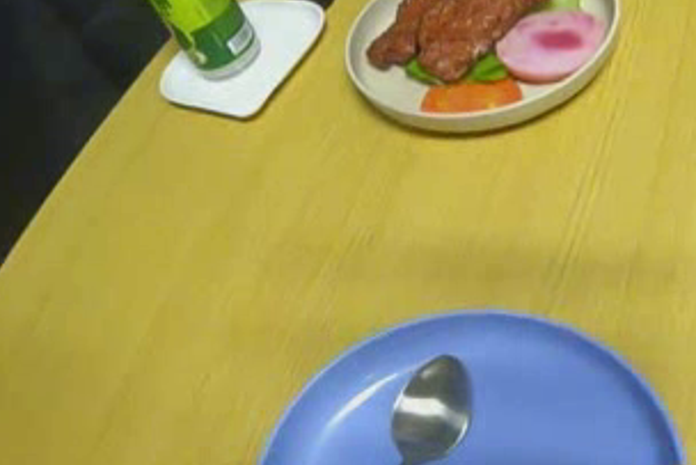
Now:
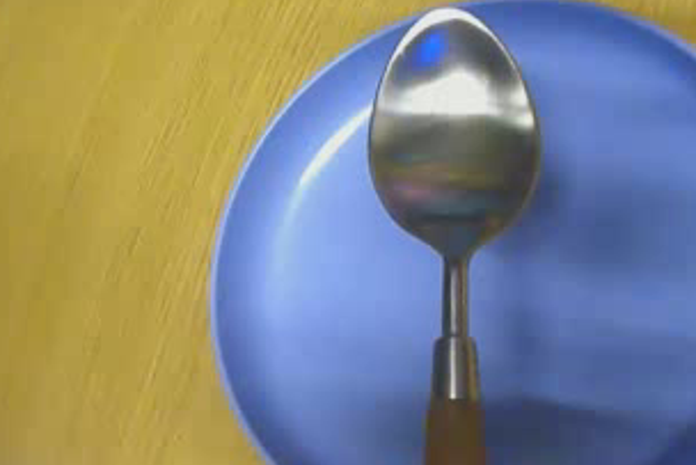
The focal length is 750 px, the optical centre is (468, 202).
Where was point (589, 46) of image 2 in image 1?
[536, 352]
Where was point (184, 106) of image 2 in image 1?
[216, 361]
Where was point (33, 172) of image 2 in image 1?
[75, 394]
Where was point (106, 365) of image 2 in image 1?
out of view
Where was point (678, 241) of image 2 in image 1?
out of view
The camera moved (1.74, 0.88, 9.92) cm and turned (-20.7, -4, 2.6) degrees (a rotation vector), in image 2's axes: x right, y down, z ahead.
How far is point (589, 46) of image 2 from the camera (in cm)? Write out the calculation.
Same point in image 1: (536, 352)
Lens distortion: too large to triangulate
Estimated depth ≈ 25.5 cm
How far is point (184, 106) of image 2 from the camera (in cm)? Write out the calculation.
Same point in image 1: (216, 361)
Lens distortion: too large to triangulate
Estimated depth ≈ 32.3 cm
